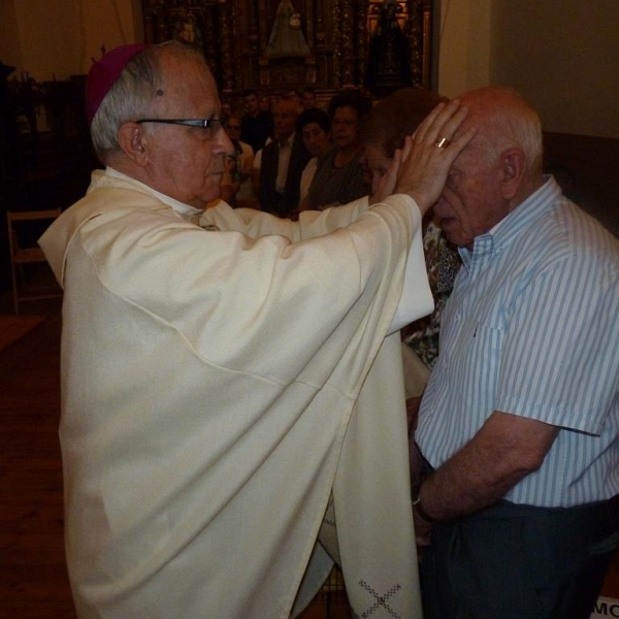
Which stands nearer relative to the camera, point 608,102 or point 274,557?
point 274,557

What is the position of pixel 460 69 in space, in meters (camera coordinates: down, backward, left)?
(-2.87, -8.06, -1.81)

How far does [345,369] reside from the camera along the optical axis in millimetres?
1446

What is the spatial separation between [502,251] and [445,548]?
72 cm

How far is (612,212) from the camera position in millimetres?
3809

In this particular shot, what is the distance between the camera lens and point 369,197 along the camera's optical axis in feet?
6.61

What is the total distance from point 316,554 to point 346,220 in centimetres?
99

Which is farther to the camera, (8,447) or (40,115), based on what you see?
(40,115)

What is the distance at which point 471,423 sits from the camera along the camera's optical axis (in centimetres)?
149

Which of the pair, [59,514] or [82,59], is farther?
[82,59]

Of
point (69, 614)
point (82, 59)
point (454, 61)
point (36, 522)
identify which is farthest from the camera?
point (82, 59)

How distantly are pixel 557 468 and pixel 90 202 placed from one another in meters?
1.18

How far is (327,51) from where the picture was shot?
35.0 ft

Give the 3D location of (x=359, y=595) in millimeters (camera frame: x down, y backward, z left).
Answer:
(693, -1632, -121)

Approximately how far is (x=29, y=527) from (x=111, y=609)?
2061mm

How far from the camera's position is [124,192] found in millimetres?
1530

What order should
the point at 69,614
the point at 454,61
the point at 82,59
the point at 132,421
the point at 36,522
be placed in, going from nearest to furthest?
the point at 132,421
the point at 69,614
the point at 36,522
the point at 454,61
the point at 82,59

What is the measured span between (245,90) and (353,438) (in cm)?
1008

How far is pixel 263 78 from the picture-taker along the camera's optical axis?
10.9 metres

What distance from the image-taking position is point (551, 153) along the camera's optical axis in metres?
4.89

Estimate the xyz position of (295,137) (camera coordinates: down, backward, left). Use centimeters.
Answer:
(-141, -552, 11)

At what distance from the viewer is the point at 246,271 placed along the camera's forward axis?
4.26ft

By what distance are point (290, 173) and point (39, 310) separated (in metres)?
3.05
